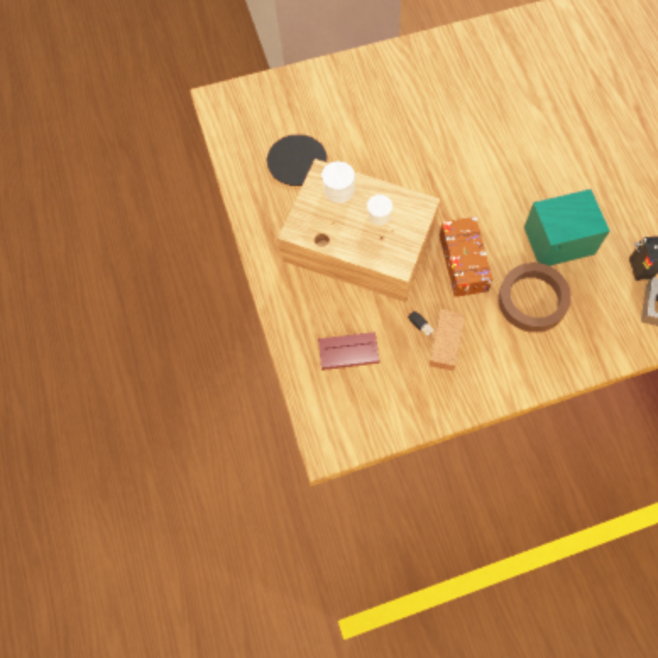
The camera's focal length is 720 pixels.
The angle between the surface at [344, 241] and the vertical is 90°.
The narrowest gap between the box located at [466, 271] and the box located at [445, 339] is 3 centimetres.
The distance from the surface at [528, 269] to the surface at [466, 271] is 10 centimetres.
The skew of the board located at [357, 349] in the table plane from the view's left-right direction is 6°.
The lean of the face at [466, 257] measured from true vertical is 90°.
